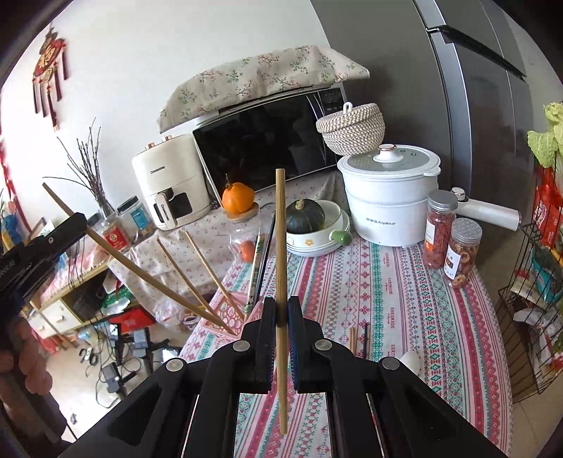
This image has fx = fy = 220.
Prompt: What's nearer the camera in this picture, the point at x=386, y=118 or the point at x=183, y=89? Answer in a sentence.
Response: Looking at the point at x=386, y=118 and the point at x=183, y=89, what sits nearer the lens is the point at x=183, y=89.

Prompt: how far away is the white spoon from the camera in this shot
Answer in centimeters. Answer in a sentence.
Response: Looking through the camera, the white spoon is about 24.0 cm away.

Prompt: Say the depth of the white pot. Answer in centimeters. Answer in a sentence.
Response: Along the camera's viewing axis, the white pot is 37.4 cm out.

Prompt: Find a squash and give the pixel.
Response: x=306, y=215

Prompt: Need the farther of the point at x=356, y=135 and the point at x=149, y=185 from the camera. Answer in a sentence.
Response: Between the point at x=356, y=135 and the point at x=149, y=185, the object deeper in the scene is the point at x=149, y=185.

